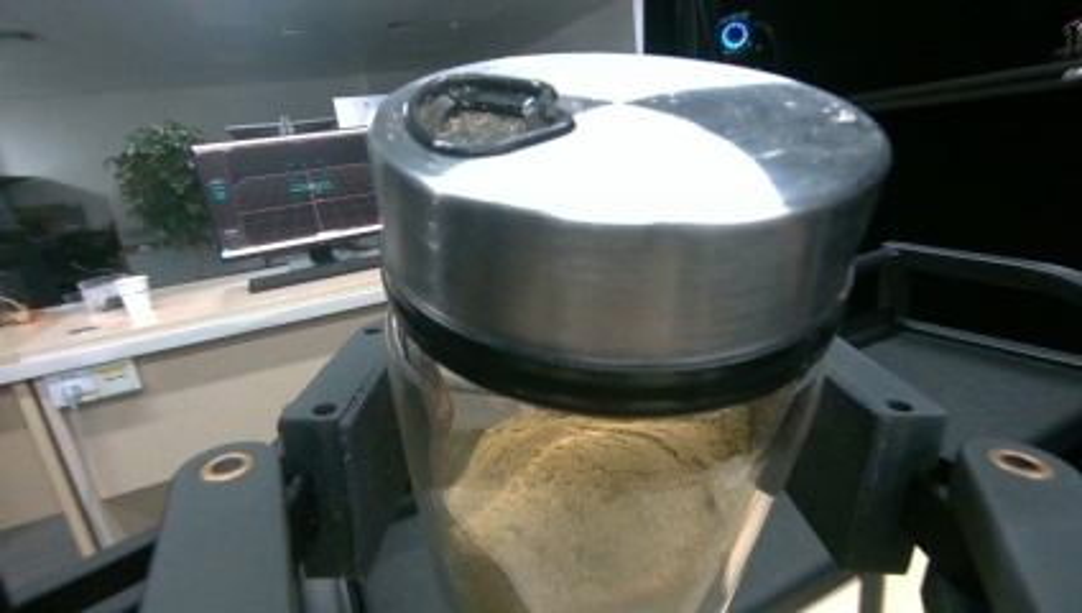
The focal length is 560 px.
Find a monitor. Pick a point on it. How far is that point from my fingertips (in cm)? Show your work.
Where the fingertips would meet: pixel (587, 344), depth: about 11.4 cm
Monitor: pixel (287, 185), depth: about 149.1 cm
Ahead = object depth - fingertip depth = 149.1 - 11.4 = 137.7 cm
Right of the fingertips: about -69.4 cm
Down from the fingertips: about -33.8 cm
Distance = sqrt(ahead^2 + right^2 + down^2) = sqrt(137.7^2 + (-69.4)^2 + (-33.8)^2) = 157.9 cm
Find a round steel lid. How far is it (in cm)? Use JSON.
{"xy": [621, 236], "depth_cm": 5.0}
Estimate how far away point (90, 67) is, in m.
3.335
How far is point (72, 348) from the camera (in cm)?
108.9
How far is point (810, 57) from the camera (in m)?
1.076
